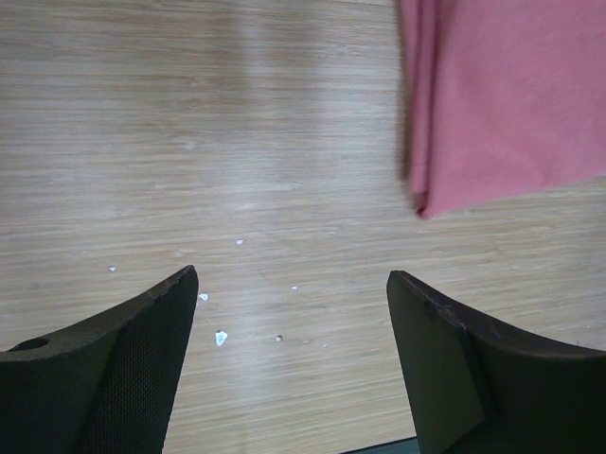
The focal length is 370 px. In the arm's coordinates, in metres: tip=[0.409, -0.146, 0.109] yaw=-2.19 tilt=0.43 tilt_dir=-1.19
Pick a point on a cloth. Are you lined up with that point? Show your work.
Cloth: at (506, 75)
Going straight down, the gripper lands at: (260, 184)
Gap right in the picture ≈ 0.156 m
Gap up in the picture ≈ 0.061 m
Picture right, in the arm's axes = (cos(yaw), sin(yaw)) = (cos(-2.19), sin(-2.19)) = (-0.580, -0.814)
Picture up, in the arm's axes = (-sin(yaw), cos(yaw)) = (0.814, -0.580)
Move = gap right × picture right + gap up × picture up = 0.156 × (-0.580, -0.814) + 0.061 × (0.814, -0.580) = (-0.041, -0.162) m
Goal = tip + move = (0.409, -0.146) + (-0.041, -0.162) = (0.368, -0.308) m
Length of the move = √((-0.041)² + (-0.162)²) = 0.167 m
Lined up (within 0.02 m)? 0.167 ≥ 0.02, so no
